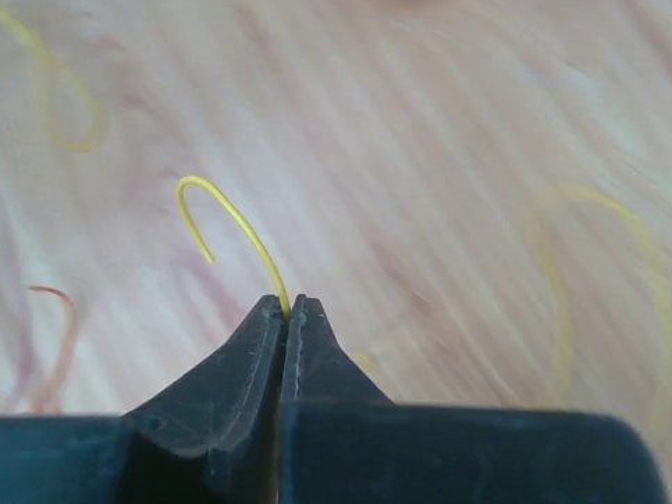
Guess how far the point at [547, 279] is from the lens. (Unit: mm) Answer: Approx. 255 millimetres
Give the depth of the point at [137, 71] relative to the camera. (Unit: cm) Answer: Approx. 28.5 centimetres
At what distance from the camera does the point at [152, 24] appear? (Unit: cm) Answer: Approx. 28.6 centimetres
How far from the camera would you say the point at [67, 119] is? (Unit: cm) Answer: Approx. 28.8 centimetres
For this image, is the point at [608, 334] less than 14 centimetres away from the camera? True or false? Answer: False
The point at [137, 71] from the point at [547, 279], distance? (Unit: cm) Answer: Approx. 21.3 centimetres
